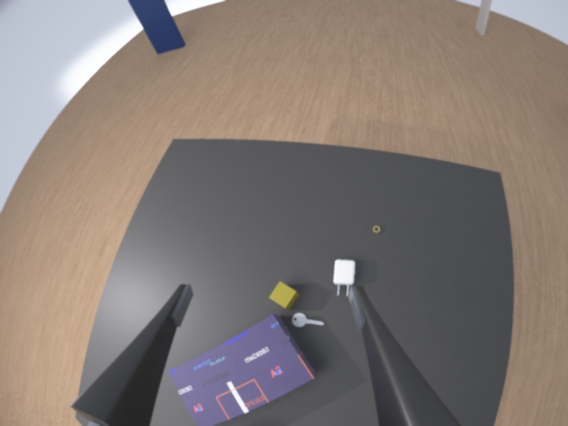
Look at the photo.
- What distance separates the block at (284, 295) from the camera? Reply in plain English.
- Looking through the camera, the block at (284, 295) is about 0.321 m away.
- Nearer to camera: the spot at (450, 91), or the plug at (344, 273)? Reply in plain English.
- Comparing the spot at (450, 91) with the plug at (344, 273), the nearer to the camera is the plug at (344, 273).
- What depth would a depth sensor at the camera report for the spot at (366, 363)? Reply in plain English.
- From the lens, the spot at (366, 363) is about 0.281 m away.
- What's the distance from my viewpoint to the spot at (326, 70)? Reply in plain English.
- Looking through the camera, the spot at (326, 70) is about 1.615 m away.
